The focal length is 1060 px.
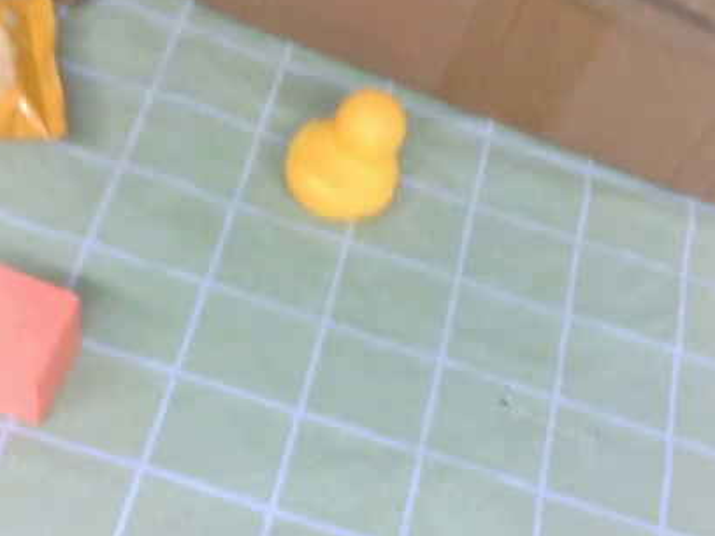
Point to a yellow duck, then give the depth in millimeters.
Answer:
(346, 155), 426 millimeters

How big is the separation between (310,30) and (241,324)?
0.475 ft

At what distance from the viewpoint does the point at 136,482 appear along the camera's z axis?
1.188 ft

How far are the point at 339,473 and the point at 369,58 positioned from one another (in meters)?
0.192

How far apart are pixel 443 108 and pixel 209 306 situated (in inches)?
6.00

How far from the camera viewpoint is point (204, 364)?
392mm

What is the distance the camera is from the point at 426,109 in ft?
1.592

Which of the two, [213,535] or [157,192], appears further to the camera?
[157,192]

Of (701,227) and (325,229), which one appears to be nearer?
(325,229)

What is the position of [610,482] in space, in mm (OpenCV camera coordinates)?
(97, 82, 409)

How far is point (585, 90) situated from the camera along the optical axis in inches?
18.04

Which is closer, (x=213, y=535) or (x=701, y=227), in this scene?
(x=213, y=535)

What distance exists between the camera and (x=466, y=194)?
18.34 inches

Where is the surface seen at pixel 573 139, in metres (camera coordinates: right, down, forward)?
(0.095, -0.056, 0.484)

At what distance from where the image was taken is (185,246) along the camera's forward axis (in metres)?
0.417

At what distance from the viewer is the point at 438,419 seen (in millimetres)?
404

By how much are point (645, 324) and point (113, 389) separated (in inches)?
8.74

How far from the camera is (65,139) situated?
42.9 centimetres
